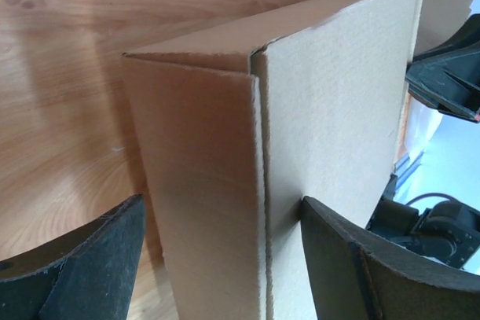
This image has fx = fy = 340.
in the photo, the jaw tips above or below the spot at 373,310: Above
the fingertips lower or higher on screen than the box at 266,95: Lower
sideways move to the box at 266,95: Right 1.5 cm
